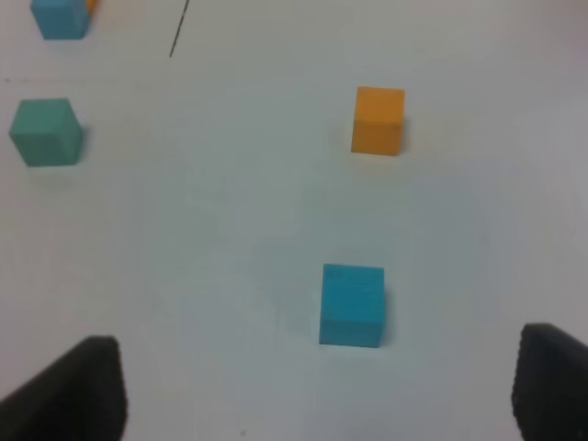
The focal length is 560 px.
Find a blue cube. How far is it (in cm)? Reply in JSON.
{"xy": [351, 305], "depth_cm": 36.1}
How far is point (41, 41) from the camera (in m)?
0.60
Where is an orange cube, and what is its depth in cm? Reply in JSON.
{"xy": [378, 120], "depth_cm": 46.2}
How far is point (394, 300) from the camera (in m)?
0.41
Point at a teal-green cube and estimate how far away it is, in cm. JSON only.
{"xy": [47, 131], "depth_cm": 45.8}
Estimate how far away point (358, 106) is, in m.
0.47
